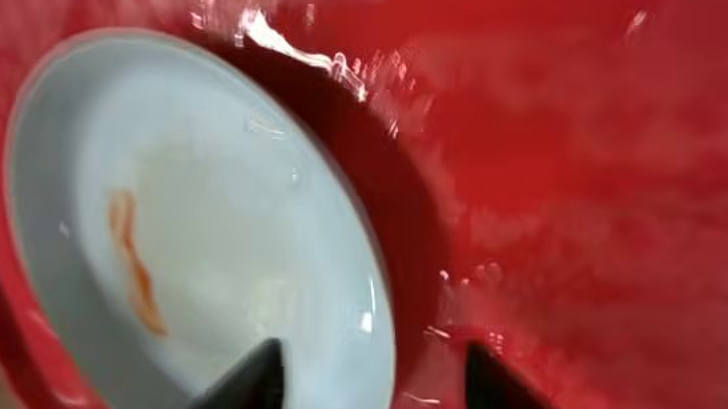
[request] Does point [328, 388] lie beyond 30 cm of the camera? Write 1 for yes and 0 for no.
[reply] 0
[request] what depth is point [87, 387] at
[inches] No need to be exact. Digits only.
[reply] 10
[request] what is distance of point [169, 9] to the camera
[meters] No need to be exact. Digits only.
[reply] 0.15
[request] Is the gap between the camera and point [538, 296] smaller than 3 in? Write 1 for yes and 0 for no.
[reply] 0
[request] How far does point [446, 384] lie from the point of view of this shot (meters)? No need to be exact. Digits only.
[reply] 0.15
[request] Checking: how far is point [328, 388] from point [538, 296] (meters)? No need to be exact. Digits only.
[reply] 0.09
